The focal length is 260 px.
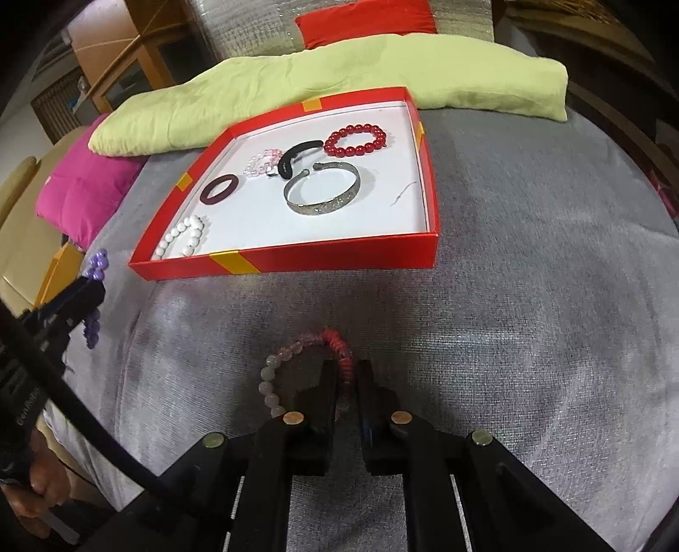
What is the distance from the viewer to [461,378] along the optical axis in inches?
4.44

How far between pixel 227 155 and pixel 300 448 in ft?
1.189

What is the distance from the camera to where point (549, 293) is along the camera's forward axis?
121mm

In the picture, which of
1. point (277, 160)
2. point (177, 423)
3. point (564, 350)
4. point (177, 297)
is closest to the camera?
point (564, 350)

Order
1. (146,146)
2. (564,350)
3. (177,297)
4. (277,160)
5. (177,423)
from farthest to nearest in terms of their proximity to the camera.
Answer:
(146,146), (277,160), (177,297), (177,423), (564,350)

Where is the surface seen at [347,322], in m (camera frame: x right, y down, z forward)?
(0.002, 0.013, 0.141)

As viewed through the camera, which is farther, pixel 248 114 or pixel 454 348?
pixel 248 114

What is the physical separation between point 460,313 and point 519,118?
1.090 ft

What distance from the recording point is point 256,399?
0.130m

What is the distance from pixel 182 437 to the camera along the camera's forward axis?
0.126 metres

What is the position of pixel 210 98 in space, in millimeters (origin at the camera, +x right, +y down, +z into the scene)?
(-215, -323, 283)

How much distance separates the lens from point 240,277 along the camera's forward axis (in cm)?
17.6

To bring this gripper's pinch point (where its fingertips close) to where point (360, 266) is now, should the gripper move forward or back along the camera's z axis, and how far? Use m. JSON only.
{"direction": "forward", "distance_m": 0.024}

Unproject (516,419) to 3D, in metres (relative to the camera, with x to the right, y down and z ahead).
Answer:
(0.083, 0.058, 0.095)

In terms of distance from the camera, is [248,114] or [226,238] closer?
[226,238]

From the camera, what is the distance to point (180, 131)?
298 mm

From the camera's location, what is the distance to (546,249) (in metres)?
0.136

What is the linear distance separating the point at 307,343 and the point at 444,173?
172 millimetres

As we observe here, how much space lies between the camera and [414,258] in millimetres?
140

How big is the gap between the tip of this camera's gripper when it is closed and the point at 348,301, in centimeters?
4.0

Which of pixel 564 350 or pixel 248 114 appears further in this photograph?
pixel 248 114

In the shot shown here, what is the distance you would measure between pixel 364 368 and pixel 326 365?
1.8cm

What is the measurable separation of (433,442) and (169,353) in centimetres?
18.4

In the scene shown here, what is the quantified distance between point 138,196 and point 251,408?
475 mm

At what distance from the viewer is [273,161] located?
0.794ft

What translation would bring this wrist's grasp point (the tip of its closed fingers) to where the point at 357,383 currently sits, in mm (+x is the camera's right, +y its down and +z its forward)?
(4, -3, -29)

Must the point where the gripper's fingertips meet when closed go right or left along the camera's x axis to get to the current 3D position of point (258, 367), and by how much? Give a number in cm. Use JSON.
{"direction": "left", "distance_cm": 5.0}
